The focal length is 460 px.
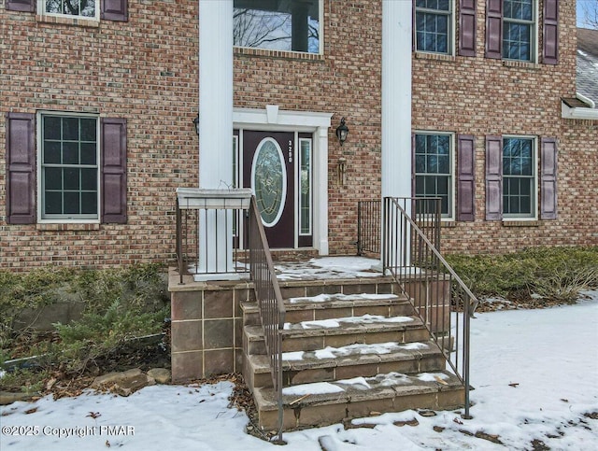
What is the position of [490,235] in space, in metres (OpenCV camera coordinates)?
(3.55, 0.19, 8.61)

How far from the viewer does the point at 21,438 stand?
3.20 m

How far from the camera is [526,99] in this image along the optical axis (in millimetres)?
8766

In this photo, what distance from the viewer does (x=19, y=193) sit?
6531mm

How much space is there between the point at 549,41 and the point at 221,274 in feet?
26.6

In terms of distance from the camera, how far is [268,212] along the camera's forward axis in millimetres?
7535

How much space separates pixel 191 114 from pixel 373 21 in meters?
3.48

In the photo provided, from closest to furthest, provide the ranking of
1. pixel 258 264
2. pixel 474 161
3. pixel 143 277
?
pixel 258 264
pixel 143 277
pixel 474 161

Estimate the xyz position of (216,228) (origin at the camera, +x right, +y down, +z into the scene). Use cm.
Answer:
(-82, 3, 460)

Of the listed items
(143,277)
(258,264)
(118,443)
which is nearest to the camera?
(118,443)

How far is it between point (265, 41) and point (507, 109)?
4647mm

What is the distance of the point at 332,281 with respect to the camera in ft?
15.3

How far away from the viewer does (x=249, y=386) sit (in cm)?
390

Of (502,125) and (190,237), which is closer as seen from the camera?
(190,237)

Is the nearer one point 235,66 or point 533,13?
point 235,66

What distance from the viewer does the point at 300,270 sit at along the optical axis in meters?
5.57

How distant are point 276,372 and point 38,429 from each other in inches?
68.3

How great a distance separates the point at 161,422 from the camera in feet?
11.2

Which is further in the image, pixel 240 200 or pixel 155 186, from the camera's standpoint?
pixel 155 186

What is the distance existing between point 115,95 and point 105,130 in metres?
0.54

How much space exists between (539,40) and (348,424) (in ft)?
28.2

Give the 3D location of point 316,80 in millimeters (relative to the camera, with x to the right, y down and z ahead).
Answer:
(283, -2373, 7598)

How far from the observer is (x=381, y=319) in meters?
4.34
